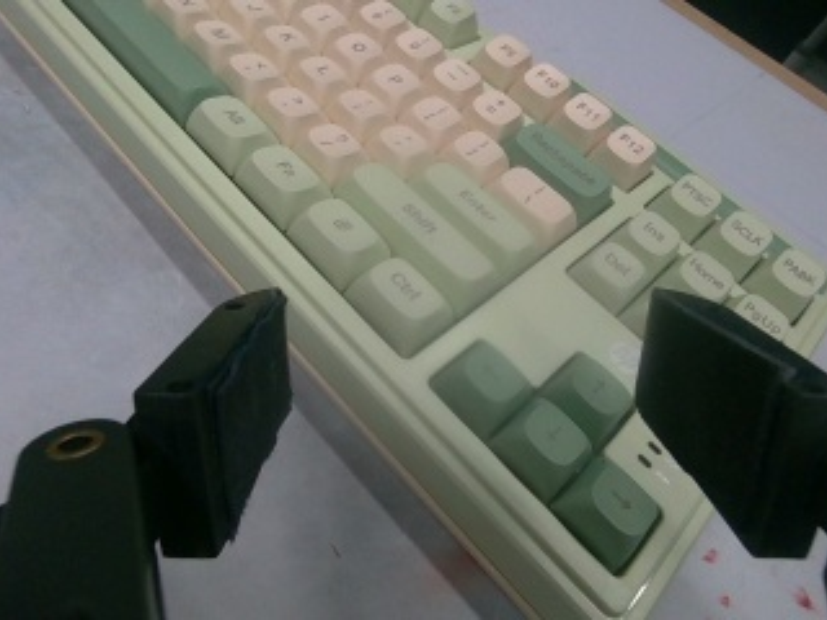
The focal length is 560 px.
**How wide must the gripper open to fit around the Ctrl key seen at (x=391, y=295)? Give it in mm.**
22 millimetres.

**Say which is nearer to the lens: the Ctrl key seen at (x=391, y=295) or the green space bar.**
The Ctrl key.

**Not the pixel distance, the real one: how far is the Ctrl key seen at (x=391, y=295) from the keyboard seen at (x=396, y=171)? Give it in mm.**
46 millimetres.

